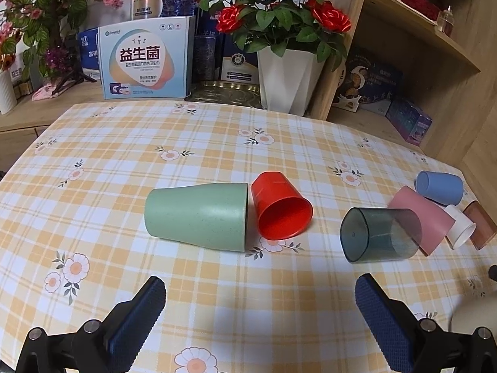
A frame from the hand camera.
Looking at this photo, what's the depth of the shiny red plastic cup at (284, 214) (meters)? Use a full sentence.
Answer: The distance between the lens and the shiny red plastic cup at (284, 214) is 0.296 meters.
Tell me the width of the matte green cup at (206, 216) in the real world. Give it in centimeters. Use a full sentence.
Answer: To grasp the matte green cup at (206, 216), the gripper must open about 6.0 centimeters.
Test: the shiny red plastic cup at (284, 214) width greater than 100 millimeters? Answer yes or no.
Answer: no
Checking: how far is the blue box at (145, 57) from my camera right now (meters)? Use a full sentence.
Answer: The camera sees the blue box at (145, 57) at a depth of 0.474 meters.
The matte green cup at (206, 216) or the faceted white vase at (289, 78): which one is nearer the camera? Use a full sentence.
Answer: The nearer to the camera, of the matte green cup at (206, 216) and the faceted white vase at (289, 78), is the matte green cup.
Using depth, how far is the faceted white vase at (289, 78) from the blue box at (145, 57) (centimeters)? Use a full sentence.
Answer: The Euclidean distance from the faceted white vase at (289, 78) to the blue box at (145, 57) measures 38.6 centimeters.
